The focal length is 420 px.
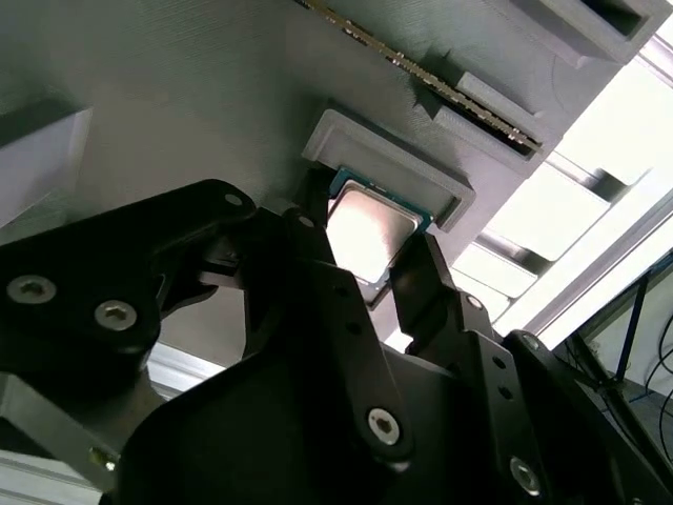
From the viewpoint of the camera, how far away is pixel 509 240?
6.69 inches

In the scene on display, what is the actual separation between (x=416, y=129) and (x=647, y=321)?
1301 millimetres

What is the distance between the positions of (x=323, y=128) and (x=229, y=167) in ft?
0.13

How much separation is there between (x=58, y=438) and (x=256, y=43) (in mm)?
112

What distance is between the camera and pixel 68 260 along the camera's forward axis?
2.92 inches

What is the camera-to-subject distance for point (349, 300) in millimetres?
91

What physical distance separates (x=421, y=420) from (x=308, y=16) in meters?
0.11

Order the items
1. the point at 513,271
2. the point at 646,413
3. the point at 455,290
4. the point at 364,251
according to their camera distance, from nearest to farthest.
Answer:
the point at 455,290, the point at 364,251, the point at 513,271, the point at 646,413

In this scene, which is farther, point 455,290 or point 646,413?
point 646,413

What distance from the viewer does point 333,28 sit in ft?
0.40

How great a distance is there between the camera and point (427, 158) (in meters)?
0.14

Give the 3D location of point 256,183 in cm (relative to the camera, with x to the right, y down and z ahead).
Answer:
(-2.9, -2.4, 15.0)

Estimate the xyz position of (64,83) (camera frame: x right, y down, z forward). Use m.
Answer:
(-0.087, -0.053, 0.132)

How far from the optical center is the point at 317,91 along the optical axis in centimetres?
13.3

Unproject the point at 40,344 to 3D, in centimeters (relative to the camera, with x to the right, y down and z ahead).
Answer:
(-4.4, 1.4, 6.1)

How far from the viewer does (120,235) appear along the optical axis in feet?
0.28

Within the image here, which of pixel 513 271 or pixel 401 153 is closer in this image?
pixel 401 153

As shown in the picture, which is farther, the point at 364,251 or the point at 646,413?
the point at 646,413

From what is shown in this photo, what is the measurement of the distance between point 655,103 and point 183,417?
0.17 metres

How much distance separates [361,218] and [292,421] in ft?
0.28

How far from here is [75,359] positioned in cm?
6.3

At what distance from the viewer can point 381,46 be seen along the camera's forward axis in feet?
0.36

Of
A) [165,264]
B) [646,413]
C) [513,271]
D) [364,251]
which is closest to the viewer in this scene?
[165,264]
